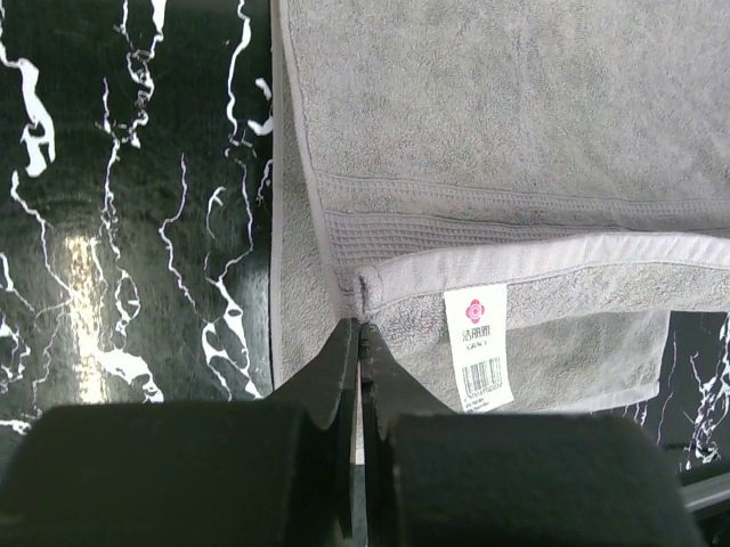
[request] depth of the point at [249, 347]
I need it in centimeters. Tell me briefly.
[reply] In camera coordinates, the point at [249, 347] has a depth of 26.3 centimeters.
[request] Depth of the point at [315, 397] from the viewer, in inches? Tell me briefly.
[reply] Looking through the camera, the point at [315, 397] is about 3.3 inches away.
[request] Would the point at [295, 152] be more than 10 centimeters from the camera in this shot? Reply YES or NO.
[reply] YES.
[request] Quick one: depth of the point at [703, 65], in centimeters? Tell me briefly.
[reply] Seen from the camera, the point at [703, 65] lies at a depth of 35.4 centimeters.
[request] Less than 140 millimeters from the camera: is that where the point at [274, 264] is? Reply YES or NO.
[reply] NO.
